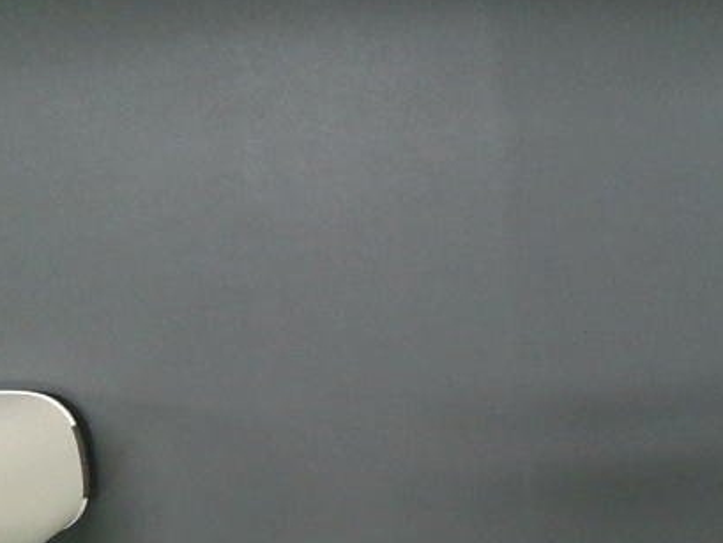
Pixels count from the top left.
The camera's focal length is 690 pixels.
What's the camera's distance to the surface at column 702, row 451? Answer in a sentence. It's roughly 56.5 cm from the lens.
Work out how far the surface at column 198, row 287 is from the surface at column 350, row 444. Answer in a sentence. That's roughly 19.4 cm.
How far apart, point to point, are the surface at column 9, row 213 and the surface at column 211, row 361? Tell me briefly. Close to 22.1 cm.
